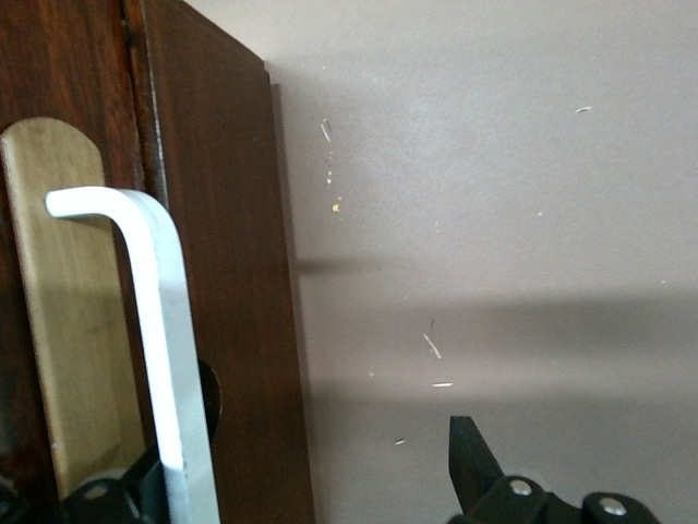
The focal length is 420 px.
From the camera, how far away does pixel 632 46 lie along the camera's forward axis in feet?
0.66

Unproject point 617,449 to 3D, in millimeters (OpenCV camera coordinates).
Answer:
(144, 99, 227)

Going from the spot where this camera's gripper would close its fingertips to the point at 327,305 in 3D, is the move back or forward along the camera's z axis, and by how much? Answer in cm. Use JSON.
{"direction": "forward", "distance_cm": 10.0}

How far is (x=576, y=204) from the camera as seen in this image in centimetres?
21.8

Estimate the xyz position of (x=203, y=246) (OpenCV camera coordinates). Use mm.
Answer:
(-62, -9, 176)

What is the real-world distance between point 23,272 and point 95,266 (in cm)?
2.0

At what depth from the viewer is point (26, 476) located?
11.6 centimetres

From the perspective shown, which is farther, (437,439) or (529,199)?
(437,439)

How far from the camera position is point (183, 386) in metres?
0.12

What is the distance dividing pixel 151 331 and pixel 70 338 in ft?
0.10

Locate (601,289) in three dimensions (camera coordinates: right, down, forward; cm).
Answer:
(13.1, 1.2, 22.0)

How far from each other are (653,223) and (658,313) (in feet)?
0.15

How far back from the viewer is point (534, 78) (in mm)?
216

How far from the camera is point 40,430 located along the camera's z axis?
4.61 inches

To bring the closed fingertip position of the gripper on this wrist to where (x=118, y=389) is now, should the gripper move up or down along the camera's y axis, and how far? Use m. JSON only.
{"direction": "up", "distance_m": 0.023}

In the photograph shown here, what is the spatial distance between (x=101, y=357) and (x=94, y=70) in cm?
9.3

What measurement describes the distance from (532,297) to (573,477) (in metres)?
0.10

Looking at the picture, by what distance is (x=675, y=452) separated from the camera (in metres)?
0.22

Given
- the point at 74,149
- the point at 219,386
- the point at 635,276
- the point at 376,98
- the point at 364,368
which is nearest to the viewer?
the point at 74,149

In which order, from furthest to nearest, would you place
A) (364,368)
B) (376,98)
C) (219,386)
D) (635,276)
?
(364,368) → (376,98) → (635,276) → (219,386)

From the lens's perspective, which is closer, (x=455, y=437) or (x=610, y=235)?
(x=455, y=437)

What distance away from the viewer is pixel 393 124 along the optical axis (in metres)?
0.24

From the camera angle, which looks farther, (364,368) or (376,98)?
(364,368)

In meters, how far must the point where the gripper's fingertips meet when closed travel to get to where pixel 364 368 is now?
0.10

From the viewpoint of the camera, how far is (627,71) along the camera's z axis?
0.20 meters

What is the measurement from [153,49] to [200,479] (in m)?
0.15

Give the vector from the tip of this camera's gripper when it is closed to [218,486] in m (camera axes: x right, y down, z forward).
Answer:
(-0.045, 0.029, 0.010)
